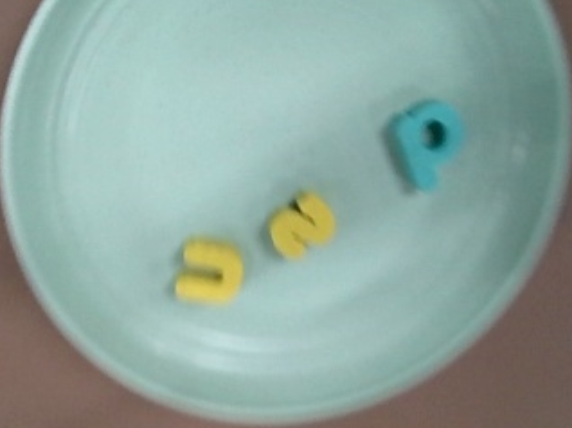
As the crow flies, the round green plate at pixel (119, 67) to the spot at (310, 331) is 12.9cm.
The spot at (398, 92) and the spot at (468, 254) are 7.2cm apart.
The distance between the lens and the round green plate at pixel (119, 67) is 23.8cm.
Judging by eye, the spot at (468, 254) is 28.3cm from the camera.
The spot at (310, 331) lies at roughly 28.7cm from the camera.
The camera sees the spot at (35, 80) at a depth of 21.7cm.
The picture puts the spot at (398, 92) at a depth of 26.3cm.
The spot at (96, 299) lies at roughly 25.1cm from the camera.
